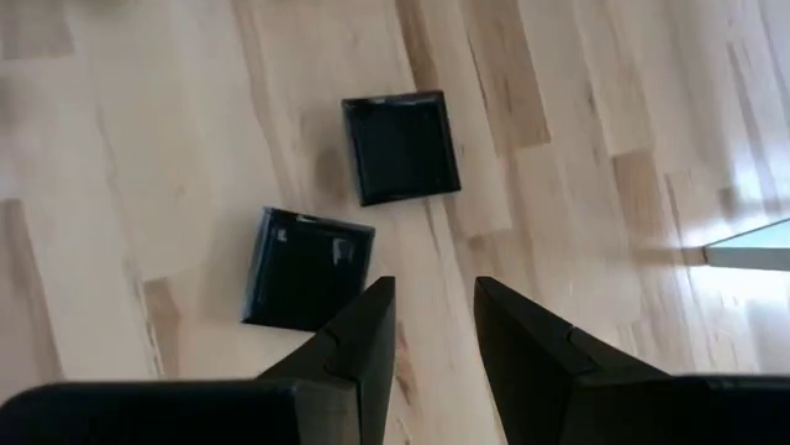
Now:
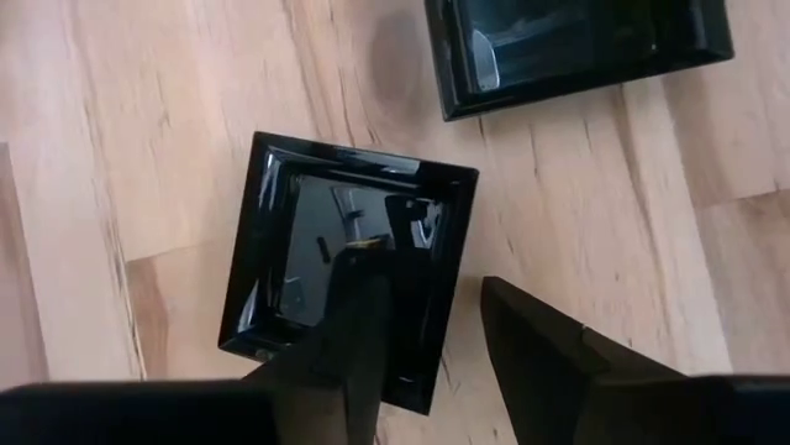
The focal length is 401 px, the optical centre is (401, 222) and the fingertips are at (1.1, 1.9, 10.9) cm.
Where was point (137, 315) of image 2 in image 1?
[153, 317]
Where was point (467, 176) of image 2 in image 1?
[371, 231]
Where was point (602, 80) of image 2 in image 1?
[421, 195]
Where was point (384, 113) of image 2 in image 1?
[322, 198]
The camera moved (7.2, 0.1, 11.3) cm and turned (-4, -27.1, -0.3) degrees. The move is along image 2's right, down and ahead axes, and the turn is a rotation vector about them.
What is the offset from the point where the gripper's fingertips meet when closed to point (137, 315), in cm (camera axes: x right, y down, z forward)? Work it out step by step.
Same point in image 1: (153, 317)
Lens distortion: small
Corrected for the turn = (153, 317) rotated by (4, 27.1, 0.3) degrees = (370, 275)
Parallax in x = 370 - 137 = 233 px
Pixels from centre = 370 - 401 = -31 px
Depth = (focal length * move right - pixels from centre * move ahead) / parallax = (401 * 7.2 - (-31) * 11.3) / 233 = (2887.2 - (-350.3)) / 233 = 3237.5 / 233 = 13.9 cm
Right of the camera ≈ -9.3 cm
Down from the camera ≈ 3.3 cm
From the fingertips = (right, down, depth) - fingertips = (-9.3, 3.3, 13.9) - (1.1, 1.9, 10.9) = (-10.4, 1.4, 3.0) cm
Is that point where the fingertips would close? no
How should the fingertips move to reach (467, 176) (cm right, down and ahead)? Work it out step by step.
Same point in image 1: (371, 231)
Lens distortion: small
Corrected for the turn = (371, 231) rotated by (4, 27.1, 0.3) degrees = (570, 202)
Parallax in x = 570 - 467 = 103 px
Pixels from centre = 570 - 401 = 169 px
Depth = (focal length * move right - pixels from centre * move ahead) / parallax = (401 * 7.2 - 169 * 11.3) / 103 = (2887.2 - 1909.7) / 103 = 977.5 / 103 = 9.5 cm
Right of the camera = (x - centre x) * depth / focal length = (467 - 401) * 9.5 / 401 = 1.6 cm
Down from the camera = (y - centre y) * depth / focal length = (176 - 222) * 9.5 / 401 = -1.1 cm
From the fingertips = (right, down, depth) - fingertips = (1.6, -1.1, 9.5) - (1.1, 1.9, 10.9) = (0.5, -3.0, -1.4) cm
Is that point where the fingertips would close? no
